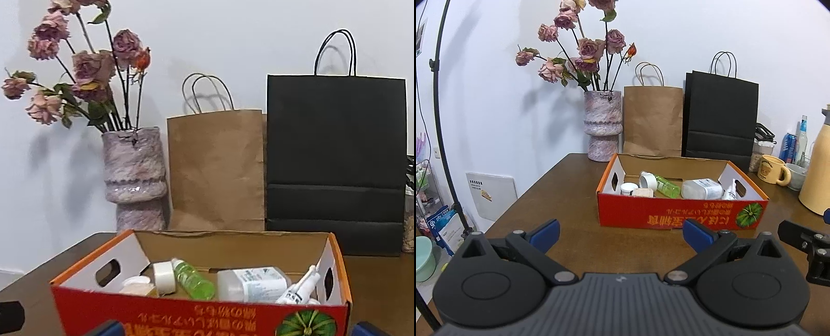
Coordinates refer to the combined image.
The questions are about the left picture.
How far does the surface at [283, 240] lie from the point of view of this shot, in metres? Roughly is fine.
Around 0.51 metres
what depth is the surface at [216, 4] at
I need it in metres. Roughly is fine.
Around 0.72 metres
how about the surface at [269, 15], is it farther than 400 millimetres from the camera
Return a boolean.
True
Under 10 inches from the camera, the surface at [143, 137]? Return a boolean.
False
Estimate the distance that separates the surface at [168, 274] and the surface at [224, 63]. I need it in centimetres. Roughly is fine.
Around 47 centimetres
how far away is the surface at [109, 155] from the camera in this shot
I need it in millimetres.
Around 688 millimetres
